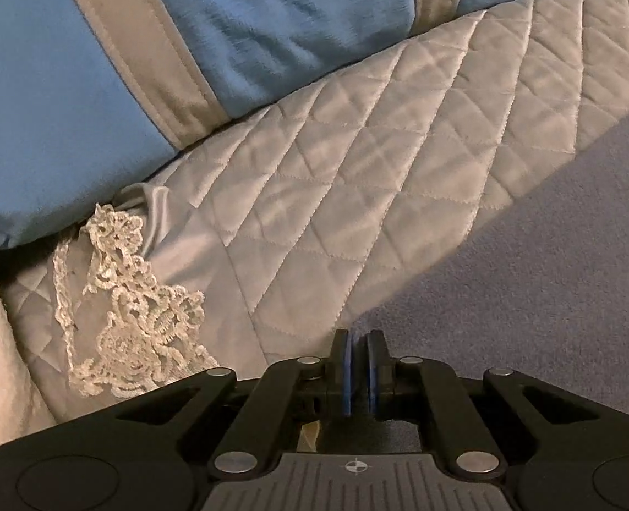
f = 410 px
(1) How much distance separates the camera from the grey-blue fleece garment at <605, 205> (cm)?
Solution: 15.3
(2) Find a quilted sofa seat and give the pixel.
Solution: <358, 163>
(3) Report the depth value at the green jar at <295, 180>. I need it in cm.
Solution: Green jar not visible
